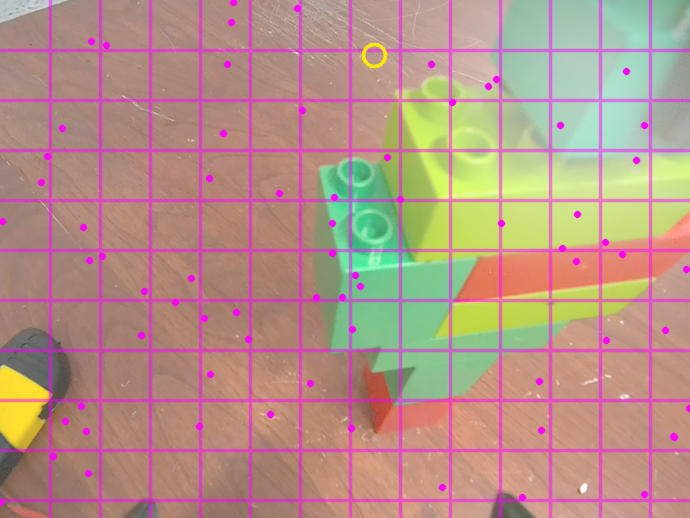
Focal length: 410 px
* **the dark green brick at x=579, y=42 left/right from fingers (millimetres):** 40 right
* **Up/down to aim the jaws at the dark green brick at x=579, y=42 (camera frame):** up
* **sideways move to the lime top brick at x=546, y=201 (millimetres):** 40 right
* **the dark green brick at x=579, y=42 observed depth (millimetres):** 67
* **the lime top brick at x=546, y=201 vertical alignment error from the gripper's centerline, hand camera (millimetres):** 64 up
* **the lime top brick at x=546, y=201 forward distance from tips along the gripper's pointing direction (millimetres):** 12
